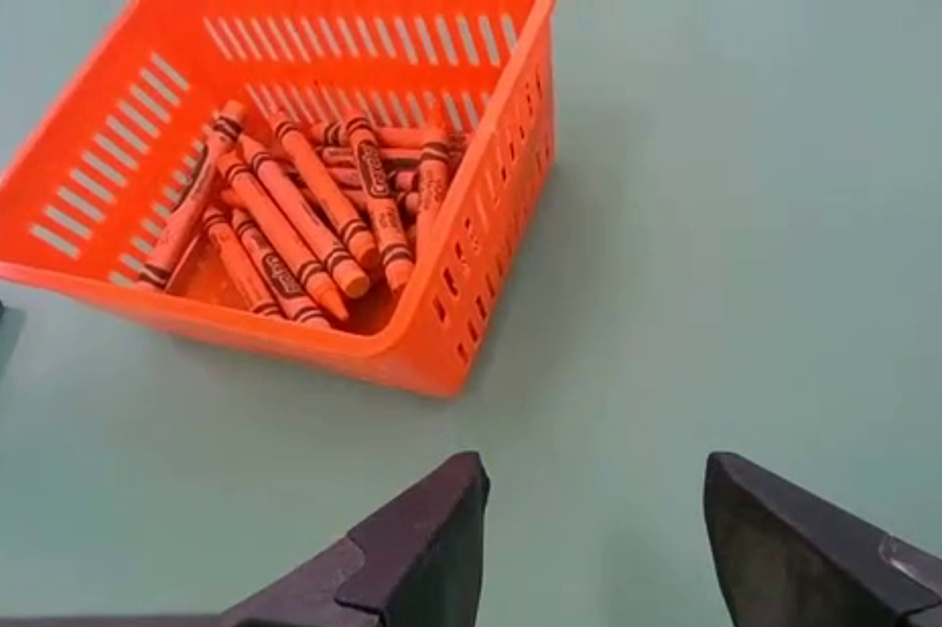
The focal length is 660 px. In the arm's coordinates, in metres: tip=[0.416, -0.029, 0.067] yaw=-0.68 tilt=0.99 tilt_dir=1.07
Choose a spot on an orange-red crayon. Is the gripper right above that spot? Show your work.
Orange-red crayon: at (309, 270)
Spot straight below the gripper: (637, 576)
Offset right in the image ≈ -0.084 m
Offset up in the image ≈ 0.088 m
Image right, in the arm's axes = (cos(yaw), sin(yaw)) = (cos(-0.68), sin(-0.68)) = (0.778, -0.629)
Image up, in the arm's axes = (-sin(yaw), cos(yaw)) = (0.629, 0.778)
Move = offset right · image right + offset up · image up = -0.084 · (0.778, -0.629) + 0.088 · (0.629, 0.778) = (-0.010, 0.121) m
New position = tip + move = (0.416, -0.029) + (-0.010, 0.121) = (0.406, 0.092) m
Distance to move = √((-0.010)² + 0.121²) = 0.121 m
Lined up (within 0.02 m)? 0.121 ≥ 0.02, so no
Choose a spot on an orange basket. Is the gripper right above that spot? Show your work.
Orange basket: at (380, 57)
Spot straight below the gripper: (637, 576)
Offset right in the image ≈ -0.057 m
Offset up in the image ≈ 0.147 m
Image right, in the arm's axes = (cos(yaw), sin(yaw)) = (cos(-0.68), sin(-0.68)) = (0.778, -0.629)
Image up, in the arm's axes = (-sin(yaw), cos(yaw)) = (0.629, 0.778)
Move = offset right · image right + offset up · image up = -0.057 · (0.778, -0.629) + 0.147 · (0.629, 0.778) = (0.048, 0.150) m
New position = tip + move = (0.416, -0.029) + (0.048, 0.150) = (0.464, 0.121) m
Distance to move = √(0.048² + 0.150²) = 0.157 m
Lined up (within 0.02 m)? 0.157 ≥ 0.02, so no
